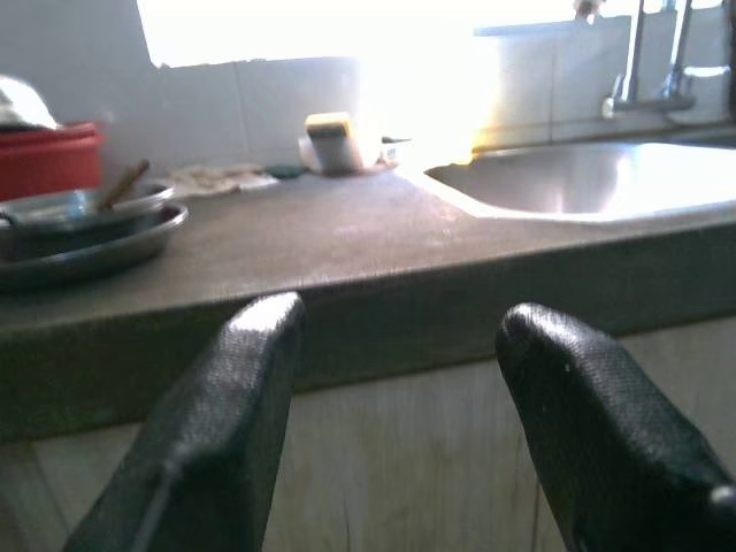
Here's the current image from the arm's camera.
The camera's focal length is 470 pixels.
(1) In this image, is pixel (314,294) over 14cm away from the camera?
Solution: yep
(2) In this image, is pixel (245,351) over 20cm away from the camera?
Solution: nope
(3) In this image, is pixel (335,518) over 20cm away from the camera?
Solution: yep
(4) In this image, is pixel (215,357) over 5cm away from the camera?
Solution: yep
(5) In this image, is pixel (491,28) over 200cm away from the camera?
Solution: nope
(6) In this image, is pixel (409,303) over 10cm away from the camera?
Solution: yep
